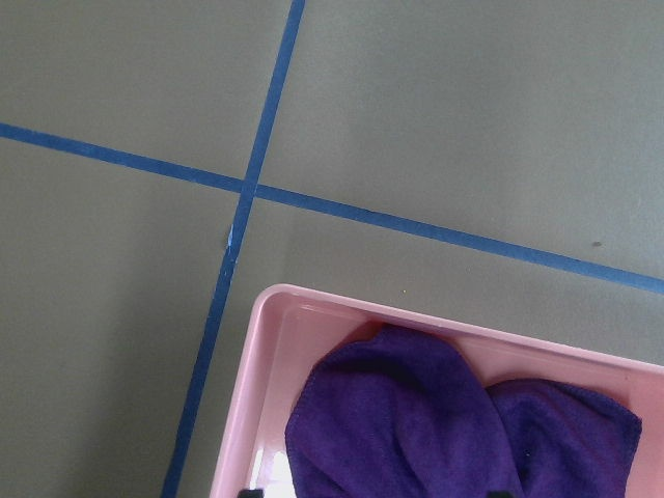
> What is the distance between the camera and the surface at 178,396?
[a] 105.9 cm
[b] 187.7 cm
[c] 33.7 cm
[d] 59.7 cm
c
> What's the distance from my viewpoint to the surface at 61,336?
[a] 33.8 cm
[b] 68.3 cm
[c] 279.0 cm
[d] 138.0 cm
a
> Are the camera and the surface at 321,67 more than 20 cm apart?
[a] Yes
[b] No
a
> Tell me the distance from the camera to the surface at 486,147.
[a] 36.7 cm
[b] 52.6 cm
a
> What's the distance from my viewpoint to the surface at 434,304?
[a] 22.7 cm
[b] 35.2 cm
b
> How far would I have to move to get from the surface at 434,304 to the surface at 348,411 in a straight line?
[a] 4.4 cm
[b] 6.5 cm
[c] 14.8 cm
[d] 9.8 cm
d
